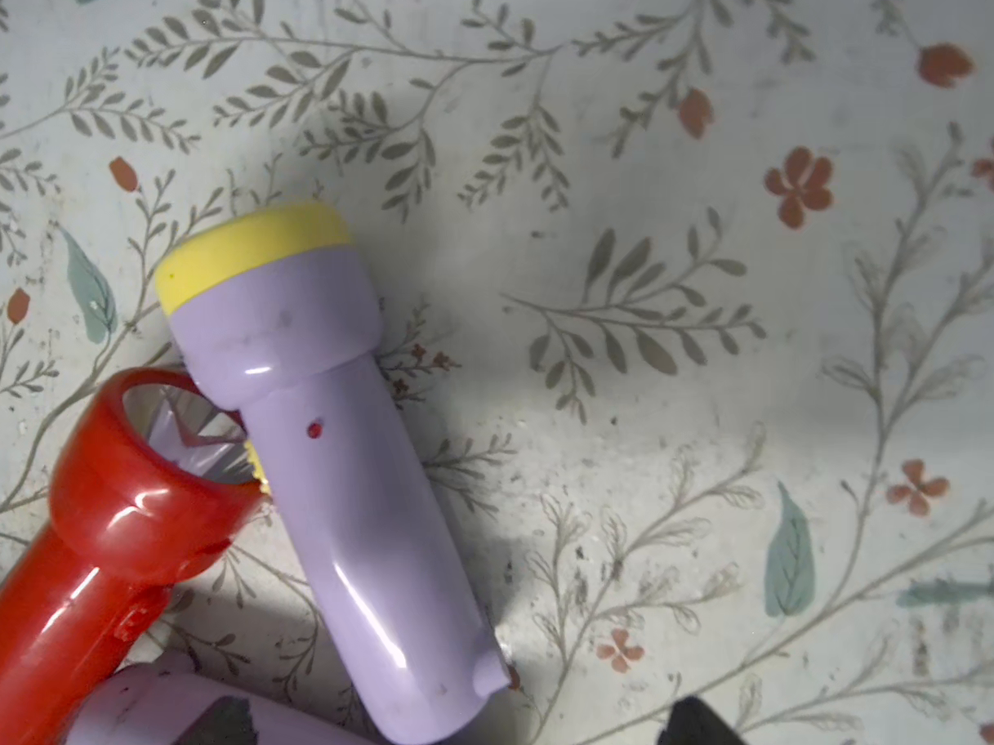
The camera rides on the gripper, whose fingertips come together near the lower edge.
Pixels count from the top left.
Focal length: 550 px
Q1. Are the gripper fingertips closer than 0.9 inches to the lilac flashlight at pixel (x=332, y=478)? Write 1 for yes and 0 for no.
A1. 0

